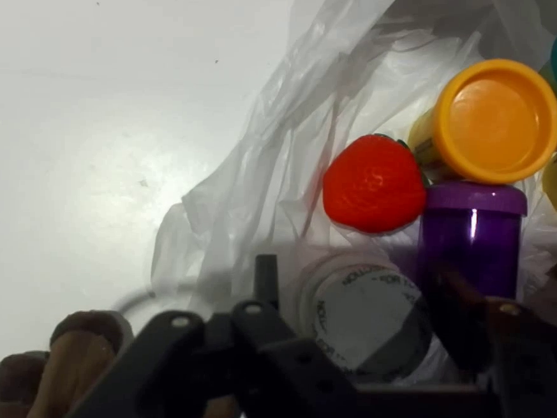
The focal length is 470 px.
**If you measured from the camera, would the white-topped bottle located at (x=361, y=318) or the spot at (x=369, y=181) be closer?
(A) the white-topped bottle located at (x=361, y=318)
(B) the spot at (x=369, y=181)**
A

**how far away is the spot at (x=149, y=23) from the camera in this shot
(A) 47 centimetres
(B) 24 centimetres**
B

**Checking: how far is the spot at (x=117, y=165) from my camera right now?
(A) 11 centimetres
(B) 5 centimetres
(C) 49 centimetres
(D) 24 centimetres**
D

